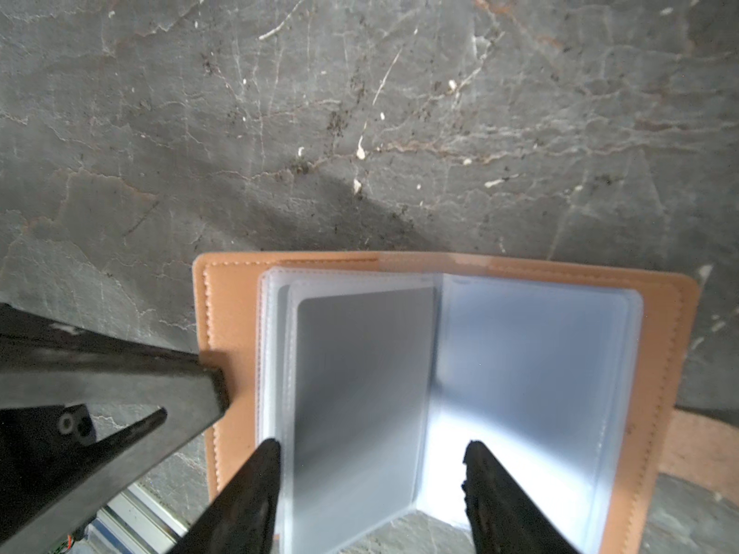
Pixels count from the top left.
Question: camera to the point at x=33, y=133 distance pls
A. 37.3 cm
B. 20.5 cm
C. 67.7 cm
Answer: B

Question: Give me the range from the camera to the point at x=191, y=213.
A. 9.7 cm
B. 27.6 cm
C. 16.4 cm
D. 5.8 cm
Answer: C

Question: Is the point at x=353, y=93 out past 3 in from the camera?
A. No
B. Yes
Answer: B

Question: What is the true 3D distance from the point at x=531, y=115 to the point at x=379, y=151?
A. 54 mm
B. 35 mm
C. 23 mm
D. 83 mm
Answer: A

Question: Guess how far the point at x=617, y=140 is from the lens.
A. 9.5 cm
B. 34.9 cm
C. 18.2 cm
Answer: A

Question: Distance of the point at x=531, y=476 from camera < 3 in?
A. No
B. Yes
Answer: A

